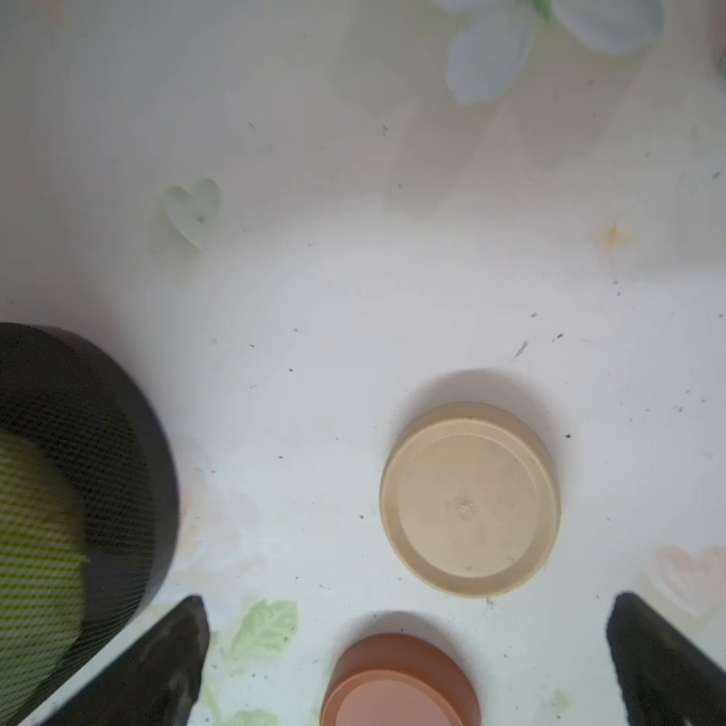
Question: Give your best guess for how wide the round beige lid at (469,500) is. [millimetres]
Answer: 81 millimetres

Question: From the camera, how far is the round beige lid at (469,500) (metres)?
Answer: 0.189 metres

